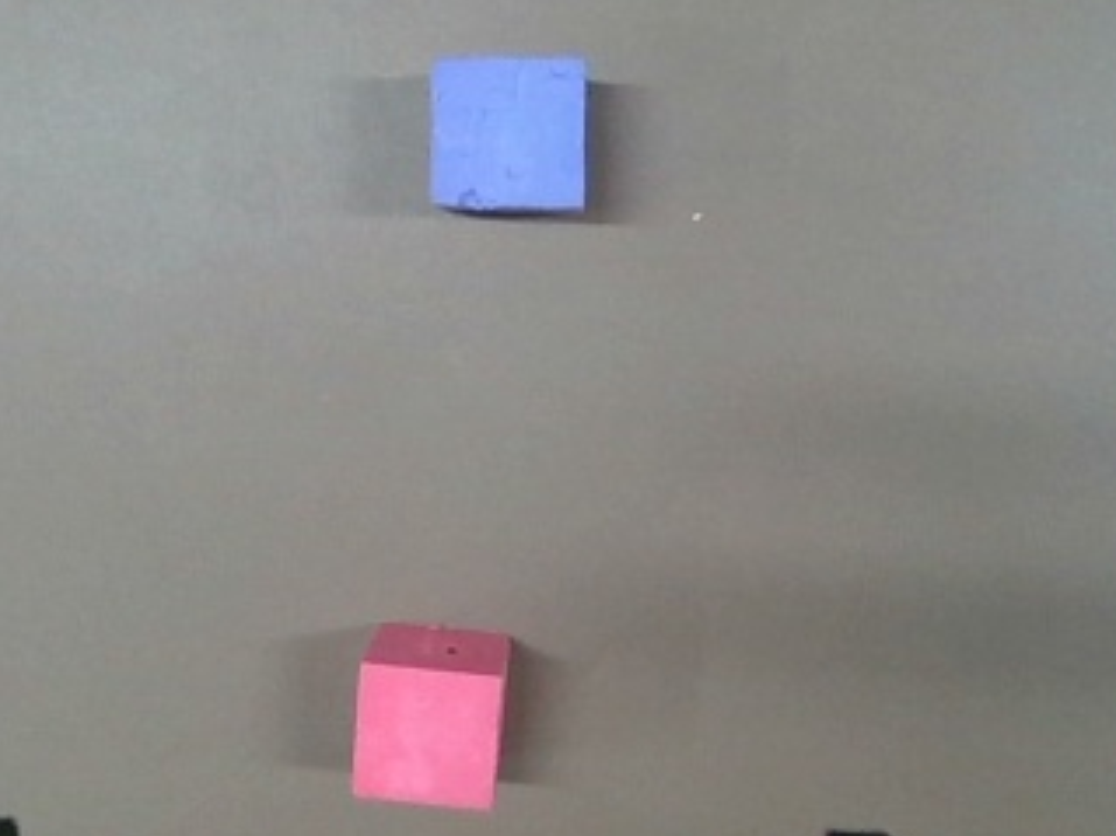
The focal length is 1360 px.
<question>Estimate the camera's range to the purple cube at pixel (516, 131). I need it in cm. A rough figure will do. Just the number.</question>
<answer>54</answer>
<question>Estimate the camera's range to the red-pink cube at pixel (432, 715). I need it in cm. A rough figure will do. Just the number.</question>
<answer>57</answer>
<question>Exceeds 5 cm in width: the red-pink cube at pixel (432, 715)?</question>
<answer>Yes</answer>
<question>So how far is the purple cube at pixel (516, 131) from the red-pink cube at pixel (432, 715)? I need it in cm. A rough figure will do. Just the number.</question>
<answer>24</answer>
